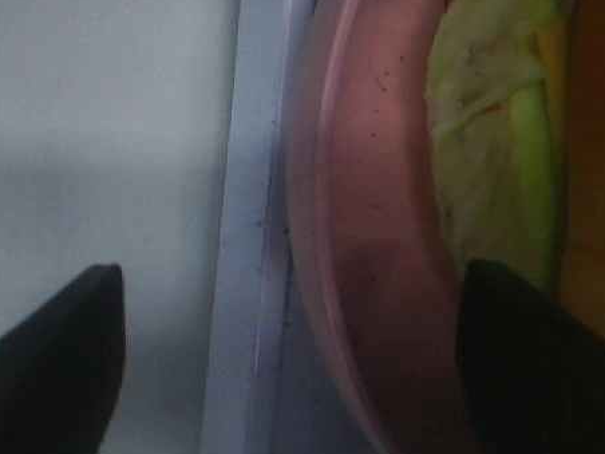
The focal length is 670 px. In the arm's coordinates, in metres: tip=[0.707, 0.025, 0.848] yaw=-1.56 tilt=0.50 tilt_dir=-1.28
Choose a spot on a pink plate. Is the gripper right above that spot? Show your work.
Pink plate: at (375, 273)
Going straight down, the gripper lands at: (136, 175)
Error right in the picture ≈ 0.049 m
Error up in the picture ≈ -0.020 m
Picture right, in the arm's axes = (cos(yaw), sin(yaw)) = (cos(-1.56), sin(-1.56)) = (0.011, -1.000)
Picture up, in the arm's axes = (-sin(yaw), cos(yaw)) = (1.000, 0.011)
Move = error right × picture right + error up × picture up = 0.049 × (0.011, -1.000) + (-0.020) × (1.000, 0.011) = (-0.019, -0.049) m
New position = tip + move = (0.707, 0.025) + (-0.019, -0.049) = (0.688, -0.024) m
Distance to move = √((-0.019)² + (-0.049)²) = 0.053 m
Lined up (within 0.02 m)? 0.053 ≥ 0.02, so no
